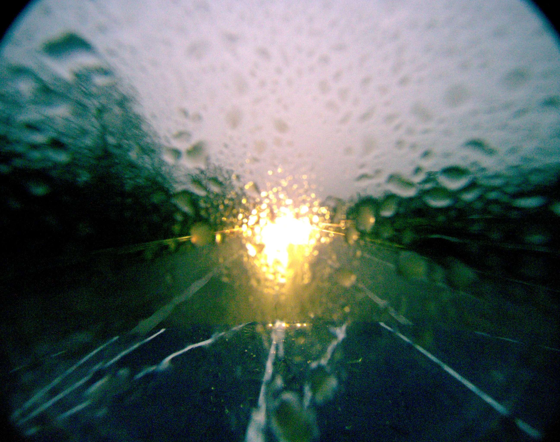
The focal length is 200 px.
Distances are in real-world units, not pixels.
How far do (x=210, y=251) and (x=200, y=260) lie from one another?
284 centimetres

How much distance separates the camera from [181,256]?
10.5 m

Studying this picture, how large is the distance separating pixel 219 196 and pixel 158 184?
34329mm

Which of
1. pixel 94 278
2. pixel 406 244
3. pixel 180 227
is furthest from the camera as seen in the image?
pixel 180 227

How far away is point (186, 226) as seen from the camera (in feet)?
72.1

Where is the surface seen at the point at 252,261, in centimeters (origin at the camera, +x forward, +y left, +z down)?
(829, 120, 162)

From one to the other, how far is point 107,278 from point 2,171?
20966 millimetres

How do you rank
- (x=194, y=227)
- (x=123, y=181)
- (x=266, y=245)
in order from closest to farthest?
(x=266, y=245), (x=194, y=227), (x=123, y=181)

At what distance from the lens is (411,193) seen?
237 feet

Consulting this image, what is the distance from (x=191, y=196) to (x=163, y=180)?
22.9 m

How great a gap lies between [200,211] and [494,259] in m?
55.5

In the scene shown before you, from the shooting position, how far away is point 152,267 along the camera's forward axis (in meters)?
7.86

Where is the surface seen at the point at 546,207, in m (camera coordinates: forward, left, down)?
(42.20, -57.00, -3.46)

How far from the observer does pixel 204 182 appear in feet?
188

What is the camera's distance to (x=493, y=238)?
663 cm

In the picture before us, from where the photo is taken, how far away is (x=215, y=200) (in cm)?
6172

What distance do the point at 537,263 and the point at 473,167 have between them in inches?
3059

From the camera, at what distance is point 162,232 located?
16464 millimetres

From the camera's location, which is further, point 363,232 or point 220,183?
point 220,183

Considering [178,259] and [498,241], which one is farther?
[178,259]

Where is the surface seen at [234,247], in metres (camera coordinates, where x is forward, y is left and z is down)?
(13.38, 3.15, 1.61)

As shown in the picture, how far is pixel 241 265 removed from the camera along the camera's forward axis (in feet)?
25.1

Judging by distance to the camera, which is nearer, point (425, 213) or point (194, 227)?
point (194, 227)
